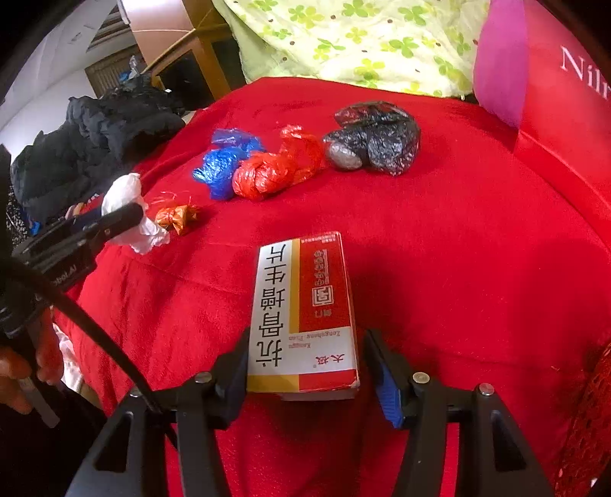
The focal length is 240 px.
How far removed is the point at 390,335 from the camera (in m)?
0.133

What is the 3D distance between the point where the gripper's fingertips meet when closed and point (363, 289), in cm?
5.1

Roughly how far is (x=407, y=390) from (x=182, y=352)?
177 mm

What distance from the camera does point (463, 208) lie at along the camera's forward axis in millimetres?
172

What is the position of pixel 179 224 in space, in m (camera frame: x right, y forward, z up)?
(-0.172, 0.273, 0.059)

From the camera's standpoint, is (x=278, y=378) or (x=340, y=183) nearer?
(x=278, y=378)

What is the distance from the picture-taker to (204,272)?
218 mm

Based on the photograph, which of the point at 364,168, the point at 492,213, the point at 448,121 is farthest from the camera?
the point at 448,121

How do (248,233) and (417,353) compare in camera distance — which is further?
(248,233)

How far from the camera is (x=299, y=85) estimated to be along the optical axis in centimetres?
46.6

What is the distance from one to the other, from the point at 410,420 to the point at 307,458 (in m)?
0.079

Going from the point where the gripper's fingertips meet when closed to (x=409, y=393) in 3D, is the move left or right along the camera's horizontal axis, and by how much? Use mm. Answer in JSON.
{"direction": "right", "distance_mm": 34}

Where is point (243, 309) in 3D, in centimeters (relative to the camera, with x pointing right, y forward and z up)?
(-5.0, 17.5, -3.0)

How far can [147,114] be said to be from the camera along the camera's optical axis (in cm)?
49.6

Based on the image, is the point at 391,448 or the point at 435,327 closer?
the point at 391,448

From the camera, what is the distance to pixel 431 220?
0.174 metres

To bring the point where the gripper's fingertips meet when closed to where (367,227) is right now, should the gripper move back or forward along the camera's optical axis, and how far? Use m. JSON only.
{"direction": "forward", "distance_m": 0.058}

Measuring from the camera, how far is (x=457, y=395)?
0.222ft

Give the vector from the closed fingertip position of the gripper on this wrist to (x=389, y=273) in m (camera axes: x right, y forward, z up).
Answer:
(0.055, 0.029, 0.034)

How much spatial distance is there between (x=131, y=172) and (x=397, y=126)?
652 mm

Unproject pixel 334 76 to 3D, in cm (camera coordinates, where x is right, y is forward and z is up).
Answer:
(7.8, 53.9, 59.5)

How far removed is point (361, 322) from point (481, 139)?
31.4 centimetres

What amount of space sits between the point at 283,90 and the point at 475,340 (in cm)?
63.1

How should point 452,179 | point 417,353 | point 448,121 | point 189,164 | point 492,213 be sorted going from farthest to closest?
point 189,164, point 448,121, point 452,179, point 492,213, point 417,353

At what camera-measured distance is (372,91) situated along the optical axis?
452 mm

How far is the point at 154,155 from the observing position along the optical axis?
505 millimetres

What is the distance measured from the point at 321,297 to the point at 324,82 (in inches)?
24.85
